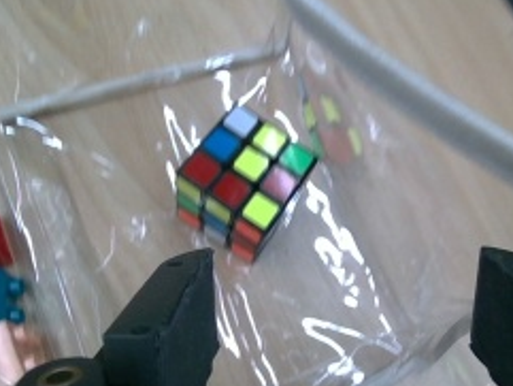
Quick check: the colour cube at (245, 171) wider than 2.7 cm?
Yes.
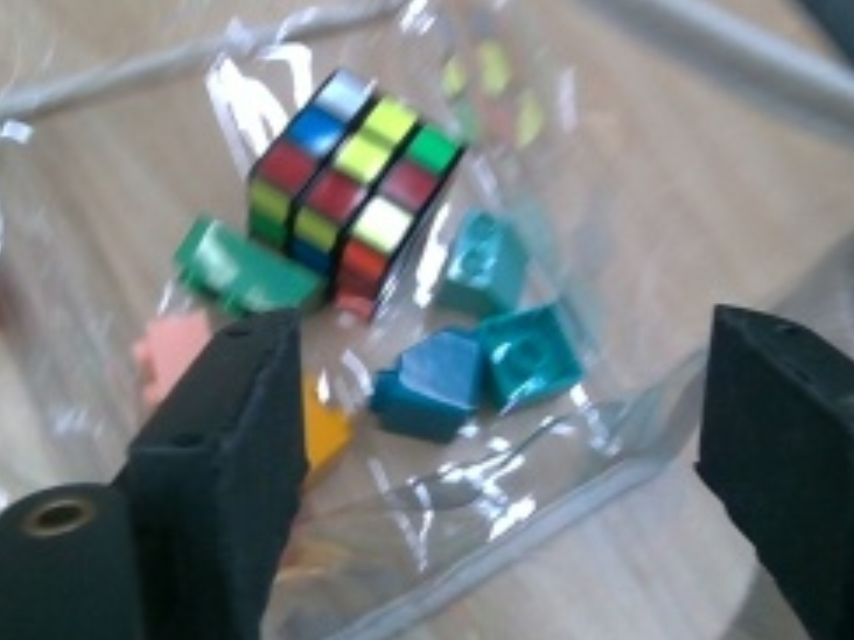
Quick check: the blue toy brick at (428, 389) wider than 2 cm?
Yes.
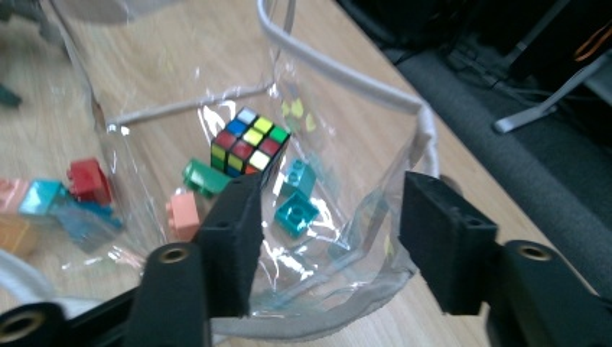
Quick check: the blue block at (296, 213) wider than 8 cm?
No.
